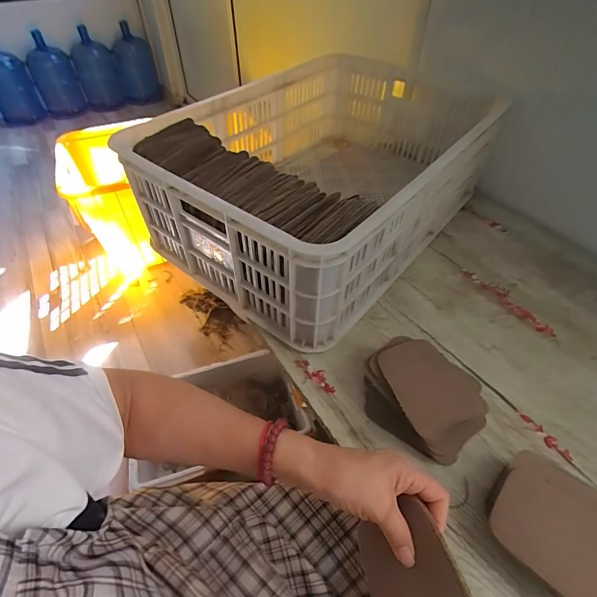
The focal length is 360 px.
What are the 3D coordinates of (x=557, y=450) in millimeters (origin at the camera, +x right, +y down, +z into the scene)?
(309, 181, 435)

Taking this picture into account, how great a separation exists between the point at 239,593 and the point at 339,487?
0.648 feet

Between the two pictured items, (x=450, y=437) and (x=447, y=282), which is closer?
(x=450, y=437)

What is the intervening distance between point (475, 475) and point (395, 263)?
32.6 centimetres

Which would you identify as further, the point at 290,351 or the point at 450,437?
the point at 290,351

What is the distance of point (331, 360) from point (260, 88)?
1.923 ft

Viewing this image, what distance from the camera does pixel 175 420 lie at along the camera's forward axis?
330 mm

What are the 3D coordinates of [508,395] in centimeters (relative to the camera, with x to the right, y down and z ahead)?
(28.1, 12.9, 48.7)

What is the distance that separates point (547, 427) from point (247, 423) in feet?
1.255

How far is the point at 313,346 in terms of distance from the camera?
522 mm

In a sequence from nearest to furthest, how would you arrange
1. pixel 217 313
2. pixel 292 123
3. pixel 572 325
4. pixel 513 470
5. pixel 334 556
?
pixel 513 470 → pixel 334 556 → pixel 572 325 → pixel 292 123 → pixel 217 313

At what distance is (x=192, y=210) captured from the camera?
49.5cm

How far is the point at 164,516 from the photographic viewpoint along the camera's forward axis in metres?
0.402

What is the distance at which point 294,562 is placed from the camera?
0.426 metres

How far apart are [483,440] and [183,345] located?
3.534 feet

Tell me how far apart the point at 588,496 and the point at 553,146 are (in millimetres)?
778

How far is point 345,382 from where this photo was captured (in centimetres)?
49.8

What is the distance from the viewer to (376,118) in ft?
3.188

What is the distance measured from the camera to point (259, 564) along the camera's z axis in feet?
1.298

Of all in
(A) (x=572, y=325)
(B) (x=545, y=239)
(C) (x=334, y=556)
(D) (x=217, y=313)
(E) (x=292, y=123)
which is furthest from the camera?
(D) (x=217, y=313)

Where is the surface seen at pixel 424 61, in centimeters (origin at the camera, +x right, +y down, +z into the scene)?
(29.7, -55.9, 85.9)

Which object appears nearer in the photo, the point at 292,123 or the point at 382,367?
the point at 382,367

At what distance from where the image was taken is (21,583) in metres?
0.160
